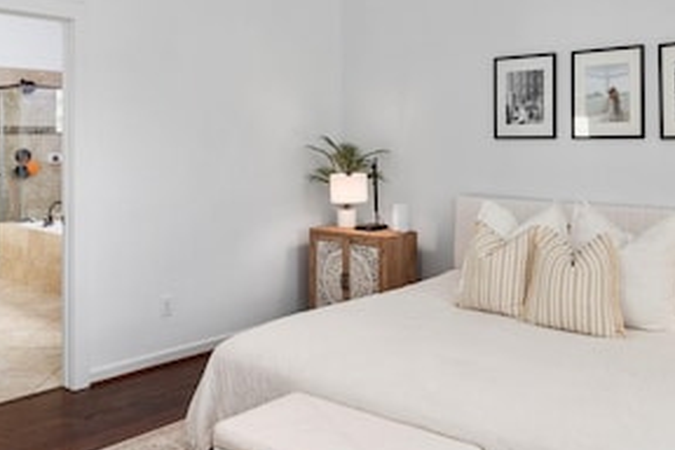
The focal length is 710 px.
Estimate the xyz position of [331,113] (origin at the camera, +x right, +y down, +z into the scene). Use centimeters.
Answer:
(-5, -88, 547)

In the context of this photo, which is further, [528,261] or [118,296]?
[118,296]

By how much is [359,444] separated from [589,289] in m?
1.41

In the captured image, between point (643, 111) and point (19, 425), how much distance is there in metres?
3.68

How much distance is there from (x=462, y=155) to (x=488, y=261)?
4.94 feet

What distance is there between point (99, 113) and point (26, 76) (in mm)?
4225

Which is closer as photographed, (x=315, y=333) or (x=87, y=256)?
(x=315, y=333)

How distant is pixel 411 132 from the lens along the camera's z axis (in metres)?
5.09

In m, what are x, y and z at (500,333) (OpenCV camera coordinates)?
(0.69, 0.45, 3.07)

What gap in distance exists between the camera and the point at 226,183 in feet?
15.7

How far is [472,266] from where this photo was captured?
3530 millimetres

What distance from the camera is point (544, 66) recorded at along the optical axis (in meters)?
4.34

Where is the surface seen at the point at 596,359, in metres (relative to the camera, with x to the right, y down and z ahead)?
(0.97, 0.49, 2.72)

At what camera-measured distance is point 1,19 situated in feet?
23.9

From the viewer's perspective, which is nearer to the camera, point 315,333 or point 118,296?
point 315,333

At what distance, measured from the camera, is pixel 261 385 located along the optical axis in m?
2.83

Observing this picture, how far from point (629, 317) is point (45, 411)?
291 centimetres

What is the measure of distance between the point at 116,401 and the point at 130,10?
87.3 inches

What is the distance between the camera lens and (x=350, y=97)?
547 cm

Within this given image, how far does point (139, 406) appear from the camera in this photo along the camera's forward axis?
152 inches

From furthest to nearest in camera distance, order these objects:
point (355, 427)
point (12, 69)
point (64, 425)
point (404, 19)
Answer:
point (12, 69)
point (404, 19)
point (64, 425)
point (355, 427)

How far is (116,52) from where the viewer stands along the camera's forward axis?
4.09 m

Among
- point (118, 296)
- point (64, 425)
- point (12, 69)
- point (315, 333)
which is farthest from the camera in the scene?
point (12, 69)
